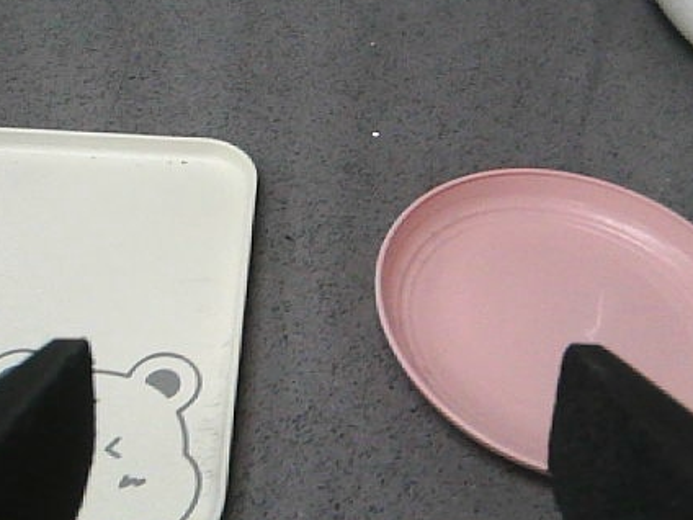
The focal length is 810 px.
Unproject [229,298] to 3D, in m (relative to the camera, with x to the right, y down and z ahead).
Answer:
(-0.061, 0.020, 0.422)

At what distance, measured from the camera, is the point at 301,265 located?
0.45 meters

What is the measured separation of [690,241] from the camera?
1.473 feet

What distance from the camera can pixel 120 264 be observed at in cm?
43.4

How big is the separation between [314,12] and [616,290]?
336mm

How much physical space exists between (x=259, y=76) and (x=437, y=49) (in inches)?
5.58

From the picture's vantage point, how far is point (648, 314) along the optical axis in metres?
0.43

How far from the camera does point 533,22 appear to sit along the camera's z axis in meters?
0.65

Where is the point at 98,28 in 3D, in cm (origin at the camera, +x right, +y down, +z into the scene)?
(-18.7, -17.5, 60.0)

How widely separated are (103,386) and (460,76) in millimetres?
344

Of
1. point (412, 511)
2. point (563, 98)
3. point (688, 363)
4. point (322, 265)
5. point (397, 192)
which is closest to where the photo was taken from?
point (412, 511)

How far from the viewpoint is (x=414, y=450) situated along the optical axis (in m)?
0.38

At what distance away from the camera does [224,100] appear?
0.55m

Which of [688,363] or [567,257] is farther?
[567,257]

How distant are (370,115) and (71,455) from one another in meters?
0.46

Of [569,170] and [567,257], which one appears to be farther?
[569,170]

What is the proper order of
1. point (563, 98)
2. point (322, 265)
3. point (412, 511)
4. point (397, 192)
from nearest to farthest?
1. point (412, 511)
2. point (322, 265)
3. point (397, 192)
4. point (563, 98)

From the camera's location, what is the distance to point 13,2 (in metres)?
0.62

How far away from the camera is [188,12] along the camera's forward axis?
625mm

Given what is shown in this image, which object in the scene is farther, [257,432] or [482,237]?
[482,237]

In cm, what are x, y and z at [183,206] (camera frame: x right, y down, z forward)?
(-9.4, -3.1, 46.6)

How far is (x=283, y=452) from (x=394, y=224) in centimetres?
13.4

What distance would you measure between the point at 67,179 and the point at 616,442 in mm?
429
